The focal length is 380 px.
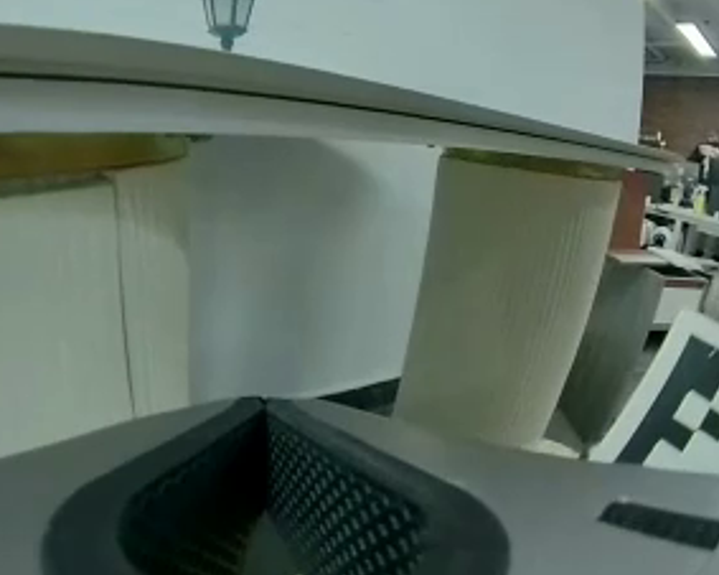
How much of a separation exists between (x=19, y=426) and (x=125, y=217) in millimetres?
125

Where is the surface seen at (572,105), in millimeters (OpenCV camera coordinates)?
(726, -558, 1136)

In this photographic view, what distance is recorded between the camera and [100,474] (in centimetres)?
6.5

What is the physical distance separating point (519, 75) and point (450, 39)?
28.2 centimetres

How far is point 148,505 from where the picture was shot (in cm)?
6.3

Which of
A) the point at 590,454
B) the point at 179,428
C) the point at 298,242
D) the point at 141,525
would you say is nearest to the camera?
the point at 141,525

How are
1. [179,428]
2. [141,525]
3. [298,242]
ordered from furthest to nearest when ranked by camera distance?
[298,242] → [179,428] → [141,525]

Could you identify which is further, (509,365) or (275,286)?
(275,286)

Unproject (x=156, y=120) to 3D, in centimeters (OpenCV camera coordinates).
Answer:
(-6.4, -5.2, 10.2)

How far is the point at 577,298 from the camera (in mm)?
548

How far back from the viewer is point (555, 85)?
1.05 m

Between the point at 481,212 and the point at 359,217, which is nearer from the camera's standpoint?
the point at 481,212

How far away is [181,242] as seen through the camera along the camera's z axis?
0.27 m

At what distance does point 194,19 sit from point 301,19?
202 mm

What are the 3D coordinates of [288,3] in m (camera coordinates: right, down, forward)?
(-0.110, -0.511, 0.568)

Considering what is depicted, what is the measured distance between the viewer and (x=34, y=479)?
0.06 meters

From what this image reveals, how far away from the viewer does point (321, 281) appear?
851 mm

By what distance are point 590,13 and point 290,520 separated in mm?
1595

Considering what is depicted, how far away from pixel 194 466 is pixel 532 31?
1.25 m

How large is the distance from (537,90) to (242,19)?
93.0 cm

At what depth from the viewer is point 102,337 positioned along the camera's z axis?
0.18 metres

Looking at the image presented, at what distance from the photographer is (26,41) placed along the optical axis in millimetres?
54

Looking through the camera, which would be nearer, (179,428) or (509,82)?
(179,428)
